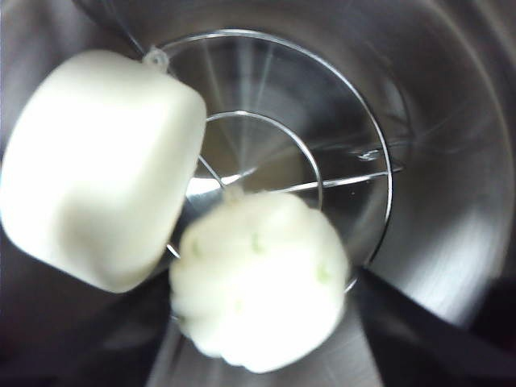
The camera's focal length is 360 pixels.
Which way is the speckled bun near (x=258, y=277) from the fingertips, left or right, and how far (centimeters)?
Left: 0.3 cm

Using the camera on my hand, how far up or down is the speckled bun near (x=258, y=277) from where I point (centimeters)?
Up: 1.1 cm

